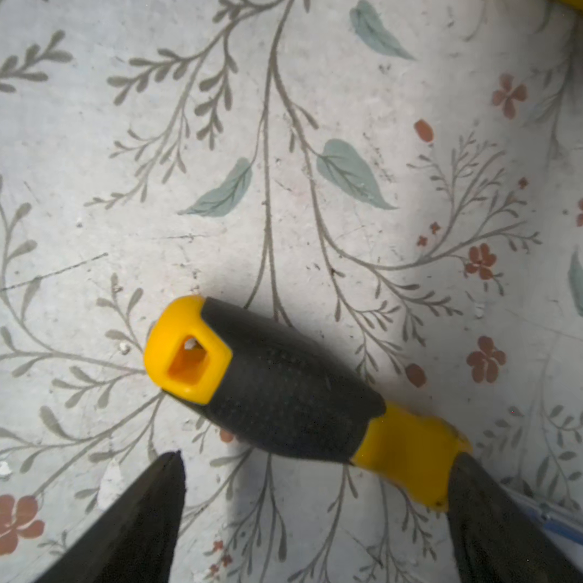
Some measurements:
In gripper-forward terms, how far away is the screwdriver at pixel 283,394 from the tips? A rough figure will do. approx. 1 cm
